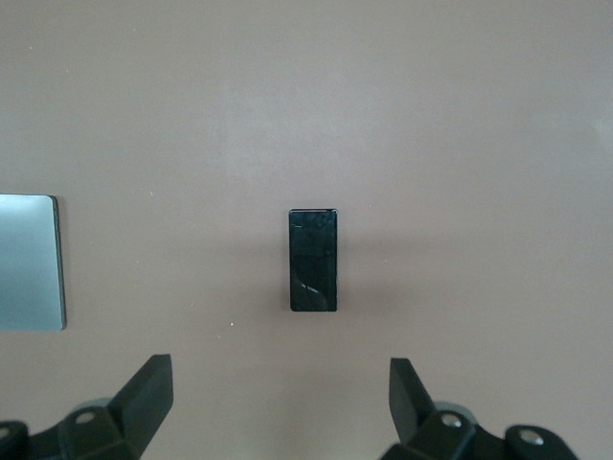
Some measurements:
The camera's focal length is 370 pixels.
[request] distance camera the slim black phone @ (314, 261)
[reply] 0.555 metres
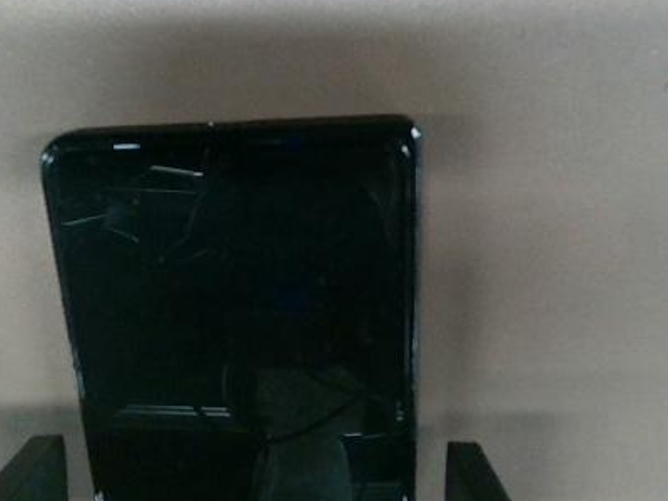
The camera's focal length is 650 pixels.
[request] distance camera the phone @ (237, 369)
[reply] 0.130 metres
